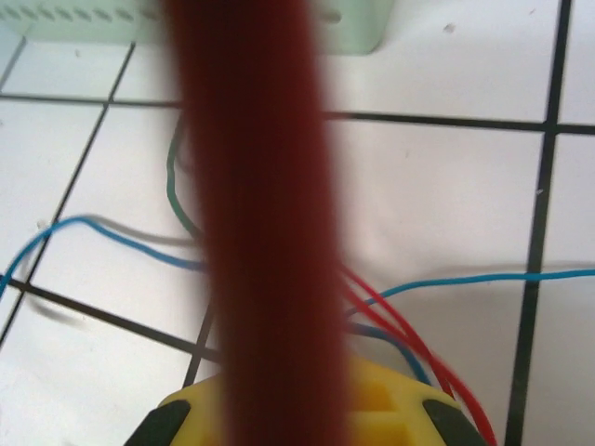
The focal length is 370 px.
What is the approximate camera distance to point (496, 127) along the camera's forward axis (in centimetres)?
12.3

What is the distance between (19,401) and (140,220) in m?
0.088

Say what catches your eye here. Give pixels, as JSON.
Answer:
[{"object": "blurred dark red cable", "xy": [261, 224]}]

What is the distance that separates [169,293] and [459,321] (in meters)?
0.104

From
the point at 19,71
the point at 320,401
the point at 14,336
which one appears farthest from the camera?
the point at 19,71

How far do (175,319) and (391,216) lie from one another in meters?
0.089

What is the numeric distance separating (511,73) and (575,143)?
33mm

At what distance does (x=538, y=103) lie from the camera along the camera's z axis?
4.78 inches

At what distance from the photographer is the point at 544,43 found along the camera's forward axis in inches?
5.01

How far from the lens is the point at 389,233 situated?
0.124 metres

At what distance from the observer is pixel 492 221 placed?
0.376 feet

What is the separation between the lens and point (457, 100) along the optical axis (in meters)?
0.131

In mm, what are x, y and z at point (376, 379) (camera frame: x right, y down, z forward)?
(15, 29, 70)

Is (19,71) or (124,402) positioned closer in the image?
(124,402)

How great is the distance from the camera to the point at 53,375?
5.84 inches

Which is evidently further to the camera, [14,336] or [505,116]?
[14,336]

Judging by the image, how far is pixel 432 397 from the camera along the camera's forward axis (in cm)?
6.4

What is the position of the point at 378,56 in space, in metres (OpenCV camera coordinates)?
(0.033, -0.069, 0.147)
